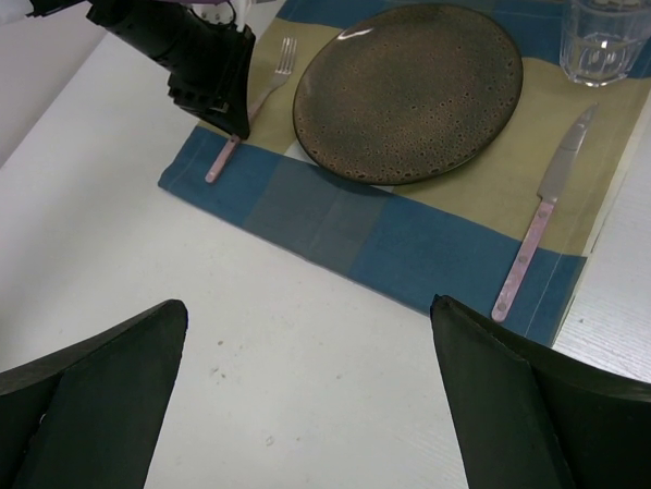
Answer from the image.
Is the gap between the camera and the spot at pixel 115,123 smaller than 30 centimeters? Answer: nope
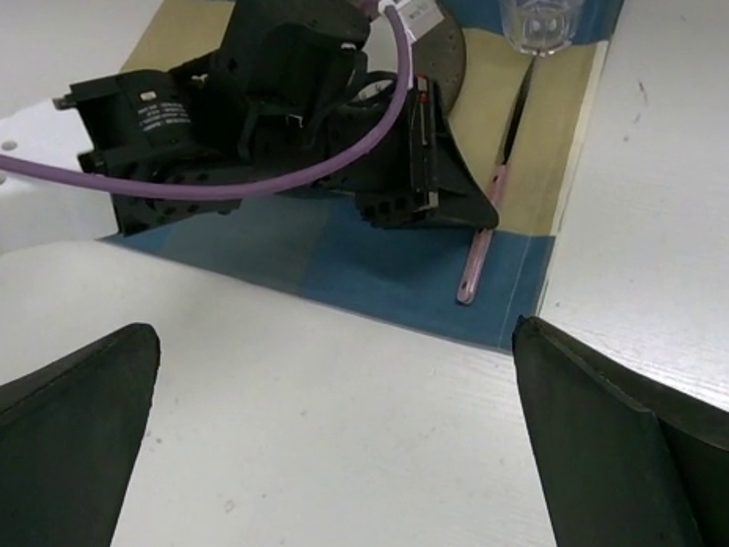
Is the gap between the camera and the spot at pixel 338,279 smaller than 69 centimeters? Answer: yep
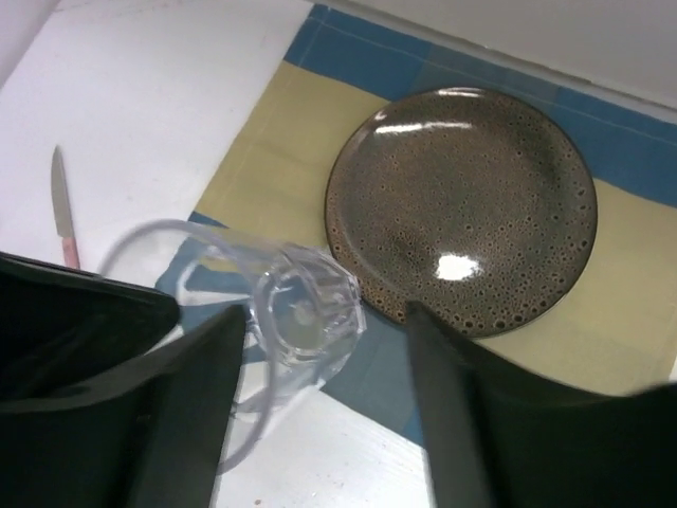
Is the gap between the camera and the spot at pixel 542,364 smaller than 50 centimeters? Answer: yep
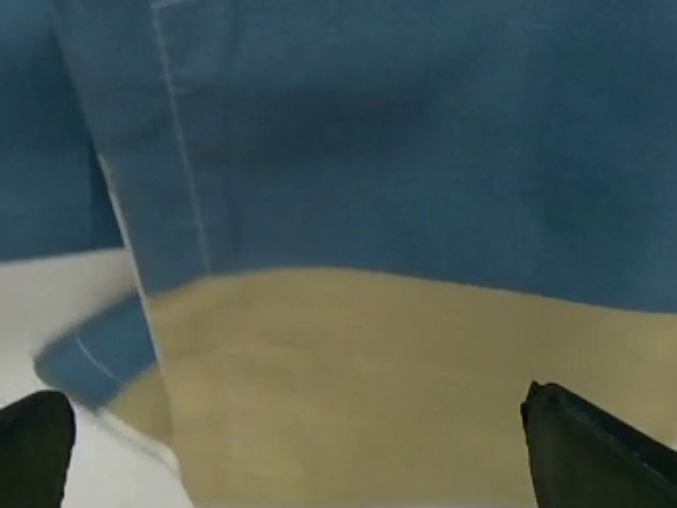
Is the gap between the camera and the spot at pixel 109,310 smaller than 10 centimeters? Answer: nope
